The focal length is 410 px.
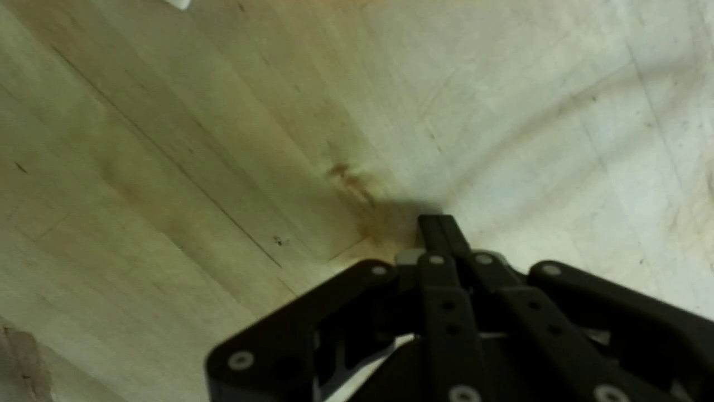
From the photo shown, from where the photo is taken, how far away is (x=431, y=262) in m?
0.126

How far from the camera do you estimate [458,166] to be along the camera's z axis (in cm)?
16.2

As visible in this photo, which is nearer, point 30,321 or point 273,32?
point 273,32

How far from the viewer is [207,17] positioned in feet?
0.446

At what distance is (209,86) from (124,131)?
1.49 inches

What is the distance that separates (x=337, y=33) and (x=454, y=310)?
0.098m

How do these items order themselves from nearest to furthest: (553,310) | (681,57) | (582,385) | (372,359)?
(582,385) < (553,310) < (372,359) < (681,57)

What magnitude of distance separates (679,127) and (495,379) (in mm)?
136

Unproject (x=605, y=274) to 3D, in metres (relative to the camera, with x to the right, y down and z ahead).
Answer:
(0.112, 0.033, 0.187)

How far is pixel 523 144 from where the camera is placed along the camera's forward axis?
0.520 ft

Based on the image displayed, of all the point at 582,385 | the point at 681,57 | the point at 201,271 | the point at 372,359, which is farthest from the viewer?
the point at 201,271

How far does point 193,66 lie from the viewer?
14.3cm

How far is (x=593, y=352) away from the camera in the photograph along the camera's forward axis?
0.079 metres

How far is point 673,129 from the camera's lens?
157 mm

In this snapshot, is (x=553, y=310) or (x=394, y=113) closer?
(x=553, y=310)

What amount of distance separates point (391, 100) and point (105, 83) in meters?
0.102

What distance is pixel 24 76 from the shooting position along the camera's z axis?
5.63 inches

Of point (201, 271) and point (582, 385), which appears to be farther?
point (201, 271)

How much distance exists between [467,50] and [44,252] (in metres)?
0.191

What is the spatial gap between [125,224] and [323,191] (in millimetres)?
84

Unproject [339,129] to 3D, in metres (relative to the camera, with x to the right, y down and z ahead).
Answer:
(-0.008, -0.028, 0.154)

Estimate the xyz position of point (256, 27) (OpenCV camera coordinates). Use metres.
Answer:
(-0.035, -0.059, 0.138)

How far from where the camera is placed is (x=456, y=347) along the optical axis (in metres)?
0.082
